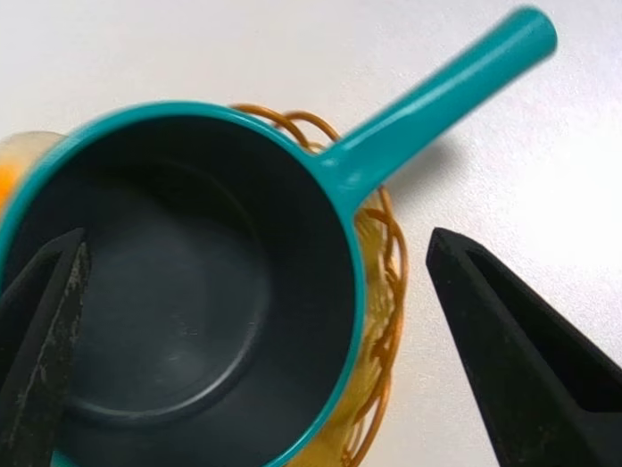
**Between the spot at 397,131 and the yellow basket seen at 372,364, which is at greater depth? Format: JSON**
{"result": "yellow basket seen at 372,364"}

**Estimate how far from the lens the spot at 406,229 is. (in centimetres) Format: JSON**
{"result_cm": 24.9}

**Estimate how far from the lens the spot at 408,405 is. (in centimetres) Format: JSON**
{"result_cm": 23.3}

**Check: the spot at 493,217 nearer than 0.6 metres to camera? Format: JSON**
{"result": true}

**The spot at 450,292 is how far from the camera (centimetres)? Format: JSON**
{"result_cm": 12.6}

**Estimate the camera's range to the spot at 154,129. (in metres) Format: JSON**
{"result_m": 0.146}

